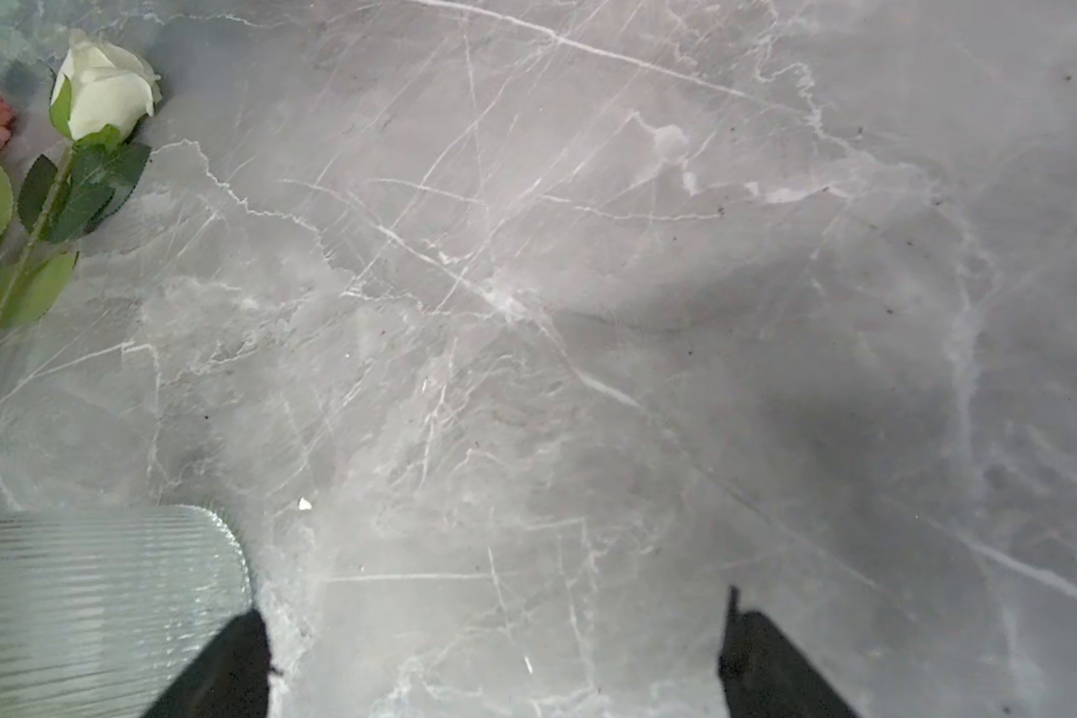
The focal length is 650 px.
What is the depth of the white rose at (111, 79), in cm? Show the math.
Physical size ~ 4.7 cm
Edge pixels: (93, 134), (122, 47)
Size in pixels = sqrt((122 - 93)**2 + (134 - 47)**2) = 92 px
Depth = focal length * physical size / size in pixels = 650 * 4.7 / 92 = 33.2 cm
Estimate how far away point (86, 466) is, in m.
0.307
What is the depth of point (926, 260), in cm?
16.6
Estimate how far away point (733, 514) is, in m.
0.169
